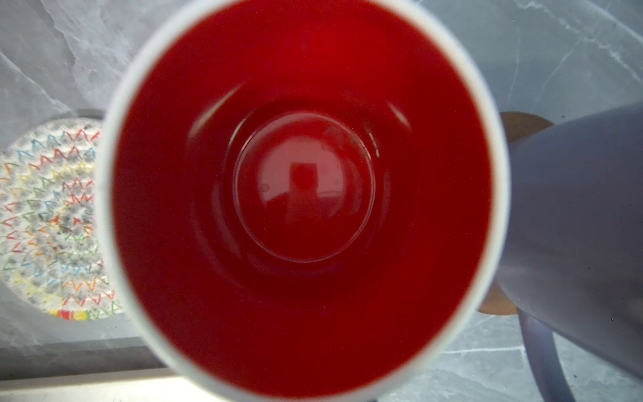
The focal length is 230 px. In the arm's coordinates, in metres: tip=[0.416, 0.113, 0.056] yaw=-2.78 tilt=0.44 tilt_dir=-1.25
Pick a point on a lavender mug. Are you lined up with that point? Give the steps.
Lavender mug: at (573, 226)
Where the gripper would land: (310, 281)
Error right in the image ≈ 0.078 m
Error up in the image ≈ 0.042 m
Image right, in the arm's axes = (cos(yaw), sin(yaw)) = (cos(-2.78), sin(-2.78)) = (-0.935, -0.354)
Image up, in the arm's axes = (-sin(yaw), cos(yaw)) = (0.354, -0.935)
Move = error right × image right + error up × image up = 0.078 × (-0.935, -0.354) + 0.042 × (0.354, -0.935) = (-0.058, -0.067) m
New position = tip + move = (0.416, 0.113) + (-0.058, -0.067) = (0.358, 0.046) m
Length of the move = √((-0.058)² + (-0.067)²) = 0.089 m
Lined up (within 0.02 m)? 0.089 ≥ 0.02, so no
